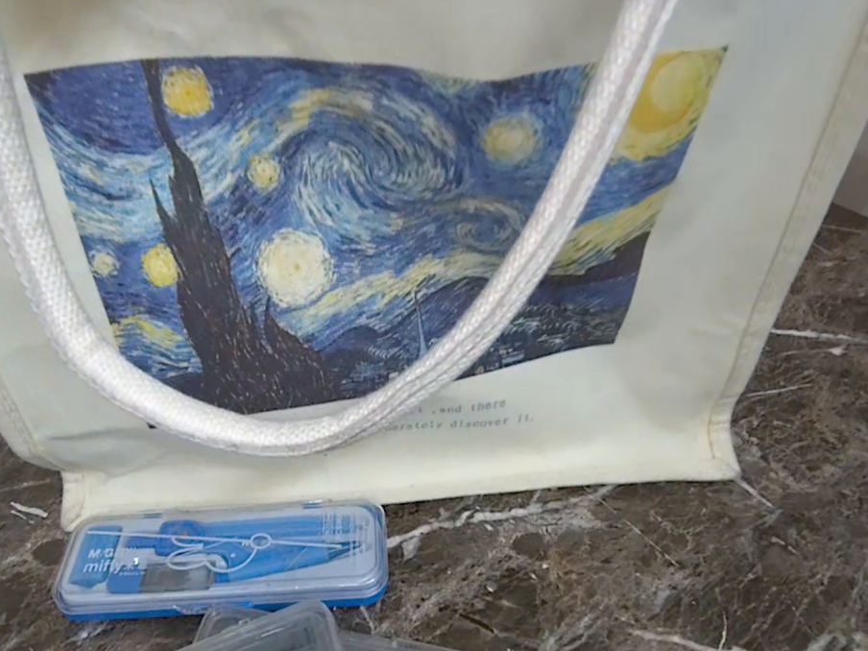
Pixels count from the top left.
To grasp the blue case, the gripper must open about 5 cm.
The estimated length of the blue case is 16 cm.
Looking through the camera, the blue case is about 31 cm away.
